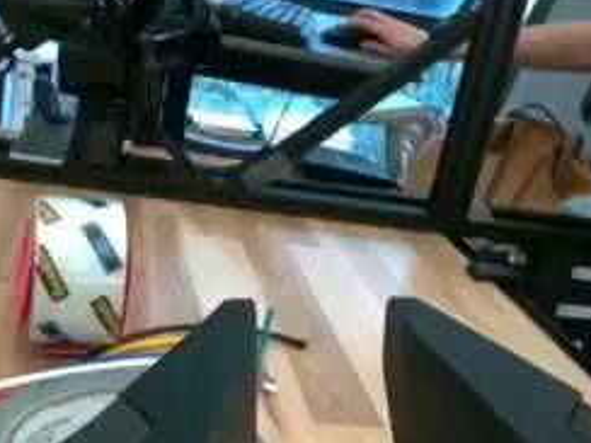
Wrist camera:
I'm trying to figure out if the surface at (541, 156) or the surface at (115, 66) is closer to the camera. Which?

The surface at (115, 66).

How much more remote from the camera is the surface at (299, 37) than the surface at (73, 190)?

14.9 inches.

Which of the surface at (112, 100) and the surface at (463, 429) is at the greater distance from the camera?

The surface at (112, 100).

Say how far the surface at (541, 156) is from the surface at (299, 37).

25.5 inches.

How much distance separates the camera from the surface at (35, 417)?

10.6 inches.

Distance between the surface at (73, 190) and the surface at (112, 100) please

3.6 inches.

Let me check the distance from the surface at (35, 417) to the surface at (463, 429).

9.0 inches.

